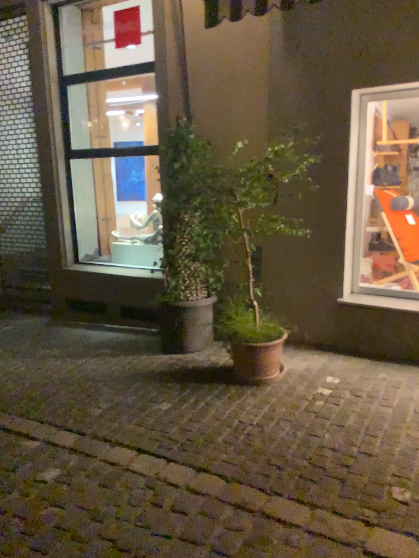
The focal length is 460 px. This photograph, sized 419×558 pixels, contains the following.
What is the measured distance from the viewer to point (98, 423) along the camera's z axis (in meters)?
3.17

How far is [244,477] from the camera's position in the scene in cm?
251

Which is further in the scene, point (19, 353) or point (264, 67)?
point (19, 353)

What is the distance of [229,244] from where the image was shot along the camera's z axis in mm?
3605

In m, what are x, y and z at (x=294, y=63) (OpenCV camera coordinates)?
(0.74, -1.80, 3.94)

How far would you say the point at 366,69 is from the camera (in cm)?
366

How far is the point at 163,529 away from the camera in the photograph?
2188 millimetres

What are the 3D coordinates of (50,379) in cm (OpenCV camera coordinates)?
(-136, 91, 394)

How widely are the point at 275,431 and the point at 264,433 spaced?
7cm

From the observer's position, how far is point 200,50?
4363 millimetres

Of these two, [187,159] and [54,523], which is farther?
[187,159]

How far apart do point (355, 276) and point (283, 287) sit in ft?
2.19

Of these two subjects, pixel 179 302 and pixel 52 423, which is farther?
pixel 179 302

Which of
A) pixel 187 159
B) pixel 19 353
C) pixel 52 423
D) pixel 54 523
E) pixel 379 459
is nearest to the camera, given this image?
pixel 54 523

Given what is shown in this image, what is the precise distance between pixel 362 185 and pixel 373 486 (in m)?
2.57

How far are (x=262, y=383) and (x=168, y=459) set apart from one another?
3.60ft

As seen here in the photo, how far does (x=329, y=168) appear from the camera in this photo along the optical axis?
13.1ft

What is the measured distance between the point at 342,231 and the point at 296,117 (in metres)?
1.08

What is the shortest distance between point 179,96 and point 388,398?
3.34m

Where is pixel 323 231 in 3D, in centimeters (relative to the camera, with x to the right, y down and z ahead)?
(103, -38, 412)

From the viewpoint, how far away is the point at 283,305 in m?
4.41

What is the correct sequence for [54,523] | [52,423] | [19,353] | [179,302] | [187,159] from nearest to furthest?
[54,523], [52,423], [187,159], [179,302], [19,353]

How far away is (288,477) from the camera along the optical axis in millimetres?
2484
